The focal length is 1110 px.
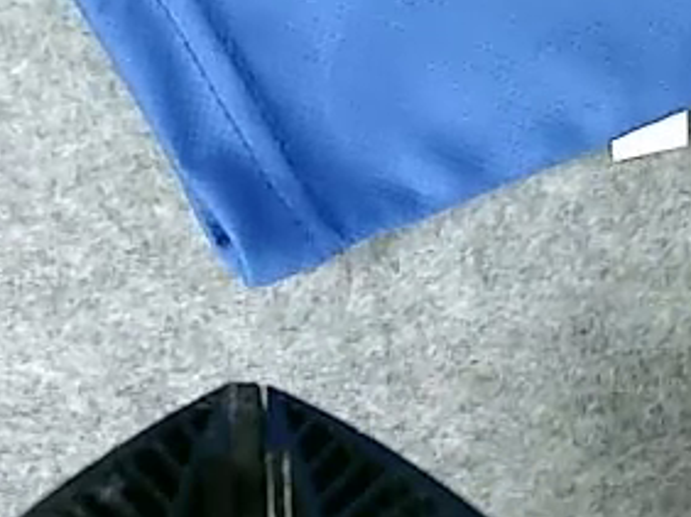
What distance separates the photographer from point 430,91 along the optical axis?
19.9 cm

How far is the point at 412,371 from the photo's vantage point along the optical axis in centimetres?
22.8

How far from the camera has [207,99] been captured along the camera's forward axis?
199 millimetres

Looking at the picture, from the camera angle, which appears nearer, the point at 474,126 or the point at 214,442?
the point at 214,442

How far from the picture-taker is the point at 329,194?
207 millimetres

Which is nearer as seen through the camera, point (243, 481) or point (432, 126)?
point (243, 481)

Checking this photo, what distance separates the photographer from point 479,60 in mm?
197

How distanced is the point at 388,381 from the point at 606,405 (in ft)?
0.149

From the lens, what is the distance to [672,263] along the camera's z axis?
0.712 ft

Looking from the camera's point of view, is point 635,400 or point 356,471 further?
point 635,400

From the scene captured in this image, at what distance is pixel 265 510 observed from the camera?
123mm

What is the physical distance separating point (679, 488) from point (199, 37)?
5.50 inches

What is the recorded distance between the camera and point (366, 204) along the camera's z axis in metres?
0.208

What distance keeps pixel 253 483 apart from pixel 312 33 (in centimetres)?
9.6

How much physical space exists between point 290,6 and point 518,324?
78 mm

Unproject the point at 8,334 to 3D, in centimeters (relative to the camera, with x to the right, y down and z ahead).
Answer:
(-6.7, 1.5, 22.1)

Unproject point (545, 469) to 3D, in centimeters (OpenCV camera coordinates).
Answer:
(4.2, 4.5, 24.0)
